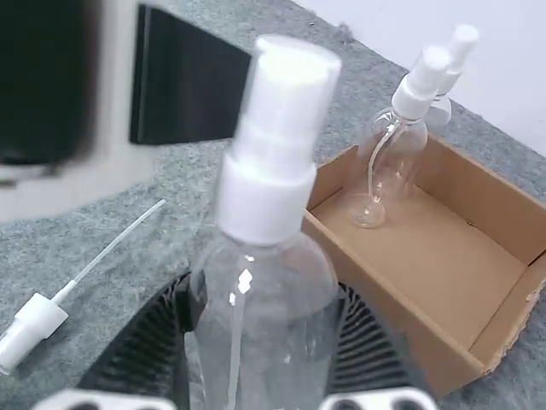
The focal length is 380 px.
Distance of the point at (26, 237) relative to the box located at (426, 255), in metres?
0.294m.
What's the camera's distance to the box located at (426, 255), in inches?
11.9in.
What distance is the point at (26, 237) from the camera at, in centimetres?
26.6cm.
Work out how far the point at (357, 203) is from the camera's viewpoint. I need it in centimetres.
32.7cm.
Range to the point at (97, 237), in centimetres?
27.4cm.
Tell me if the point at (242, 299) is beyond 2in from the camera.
Yes.
